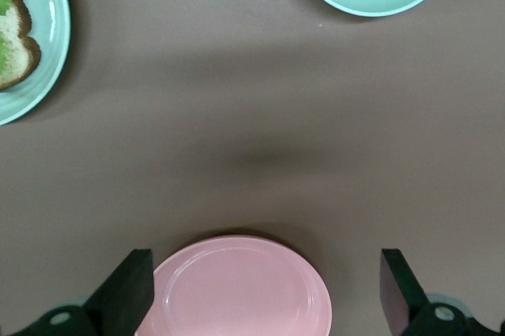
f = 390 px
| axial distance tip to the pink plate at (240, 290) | 0.225 meters. |
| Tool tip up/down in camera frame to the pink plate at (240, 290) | Down. |
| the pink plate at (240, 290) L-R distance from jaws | Left by 0.045 meters. |
